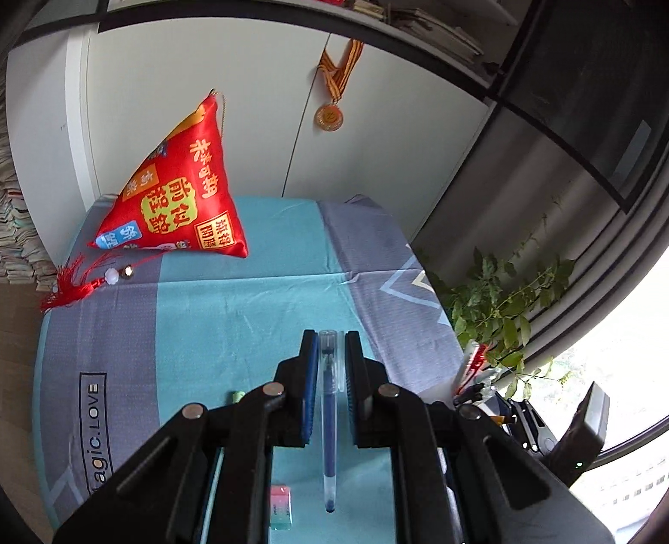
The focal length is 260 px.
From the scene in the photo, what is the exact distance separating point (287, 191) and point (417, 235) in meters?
0.607

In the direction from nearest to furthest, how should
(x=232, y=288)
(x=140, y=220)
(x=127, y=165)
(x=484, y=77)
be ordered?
(x=140, y=220)
(x=232, y=288)
(x=127, y=165)
(x=484, y=77)

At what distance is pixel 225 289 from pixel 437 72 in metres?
0.690

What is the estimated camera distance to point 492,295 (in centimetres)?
50.4

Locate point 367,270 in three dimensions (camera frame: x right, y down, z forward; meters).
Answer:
(0.050, -0.002, 0.397)

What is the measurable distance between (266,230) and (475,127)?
701 mm

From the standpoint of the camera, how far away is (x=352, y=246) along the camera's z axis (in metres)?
0.421

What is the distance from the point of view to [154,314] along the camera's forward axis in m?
0.246

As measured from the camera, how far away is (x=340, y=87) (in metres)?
0.470

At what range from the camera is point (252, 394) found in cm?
7.4

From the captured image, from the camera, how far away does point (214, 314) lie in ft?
0.904

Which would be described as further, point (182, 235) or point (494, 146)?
point (494, 146)

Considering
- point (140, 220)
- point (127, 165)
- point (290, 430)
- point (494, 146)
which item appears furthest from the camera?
point (494, 146)

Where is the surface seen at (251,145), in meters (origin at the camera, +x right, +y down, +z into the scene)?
(-0.190, -0.292, 0.536)

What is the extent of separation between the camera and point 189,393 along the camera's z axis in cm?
21.2

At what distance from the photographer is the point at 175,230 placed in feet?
0.834

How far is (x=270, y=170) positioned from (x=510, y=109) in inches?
27.15

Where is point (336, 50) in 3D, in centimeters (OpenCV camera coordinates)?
(0.3, -45.9, 40.2)

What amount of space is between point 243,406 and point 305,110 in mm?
593

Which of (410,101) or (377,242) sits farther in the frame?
(410,101)

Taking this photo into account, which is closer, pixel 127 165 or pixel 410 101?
pixel 127 165

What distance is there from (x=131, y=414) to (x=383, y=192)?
2.595 feet

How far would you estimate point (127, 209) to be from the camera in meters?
0.210
